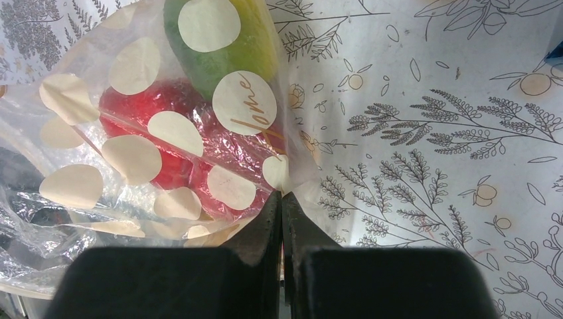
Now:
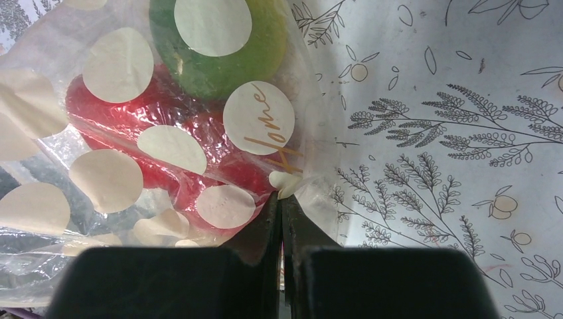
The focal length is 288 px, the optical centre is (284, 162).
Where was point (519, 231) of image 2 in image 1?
[500, 216]
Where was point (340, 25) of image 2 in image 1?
[339, 42]
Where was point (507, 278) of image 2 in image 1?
[493, 262]
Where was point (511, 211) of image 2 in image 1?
[492, 198]
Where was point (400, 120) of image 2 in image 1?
[392, 122]
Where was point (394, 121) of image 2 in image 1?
[386, 123]
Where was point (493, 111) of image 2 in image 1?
[470, 111]
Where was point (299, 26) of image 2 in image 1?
[303, 44]
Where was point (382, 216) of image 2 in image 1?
[380, 209]
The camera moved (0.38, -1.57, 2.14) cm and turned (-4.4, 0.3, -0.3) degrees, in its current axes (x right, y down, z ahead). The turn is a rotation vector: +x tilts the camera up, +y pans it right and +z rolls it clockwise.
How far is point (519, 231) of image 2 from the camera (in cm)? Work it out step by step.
Match in image 1: (500, 216)
Lens distortion: small
With the camera's turn undone = (500, 216) rotated by (4.4, -0.3, 0.3) degrees = (495, 194)
Shift in y = 194 − 231 = -37 px
Pixels from centre = 194 − 162 = 32 px
Depth = (focal length × move down − pixels from centre × move ahead) ÷ shift = (288 × (-1.57) − 32 × 2.14) ÷ (-37) = (-452.16 − 68.48) ÷ (-37) = -520.64 ÷ (-37) = 14.1 cm
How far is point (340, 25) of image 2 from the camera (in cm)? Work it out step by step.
Match in image 1: (339, 42)
Lens distortion: small
With the camera's turn undone = (339, 42) rotated by (4.4, -0.3, 0.3) degrees = (340, 16)
Shift in y = 16 − 25 = -9 px, too small to triangulate
Depth by eye ≈ 15.2 cm
